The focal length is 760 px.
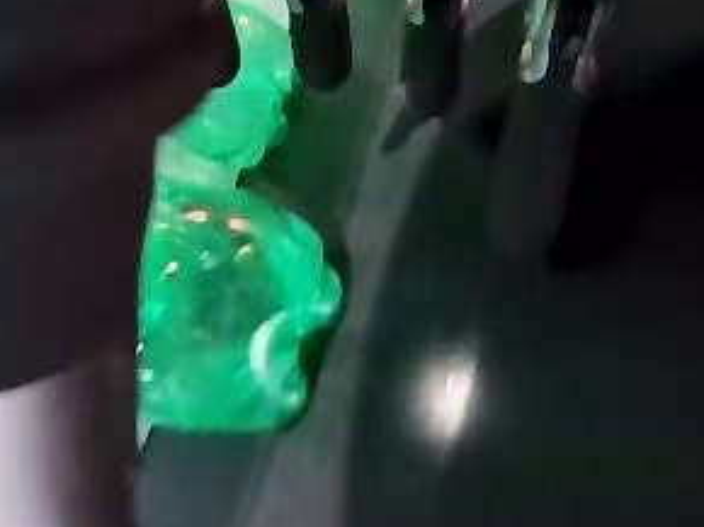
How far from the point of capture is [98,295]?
0.208 ft

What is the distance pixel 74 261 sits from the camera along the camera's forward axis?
6.0cm

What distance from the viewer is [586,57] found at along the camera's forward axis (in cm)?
12.7

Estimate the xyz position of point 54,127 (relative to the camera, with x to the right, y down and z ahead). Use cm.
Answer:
(-2.0, -0.9, 5.2)

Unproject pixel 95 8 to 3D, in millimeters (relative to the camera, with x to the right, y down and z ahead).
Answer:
(-17, -17, 50)

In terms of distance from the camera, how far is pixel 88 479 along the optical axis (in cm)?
7.1

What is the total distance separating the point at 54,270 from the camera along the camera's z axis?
5.9 cm

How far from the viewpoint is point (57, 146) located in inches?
2.08

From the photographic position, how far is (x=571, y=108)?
0.13 m

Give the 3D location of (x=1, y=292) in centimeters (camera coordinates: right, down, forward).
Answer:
(-2.7, 0.2, 5.7)

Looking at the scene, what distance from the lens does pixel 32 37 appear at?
0.159 ft

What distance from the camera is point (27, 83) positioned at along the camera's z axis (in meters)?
0.05
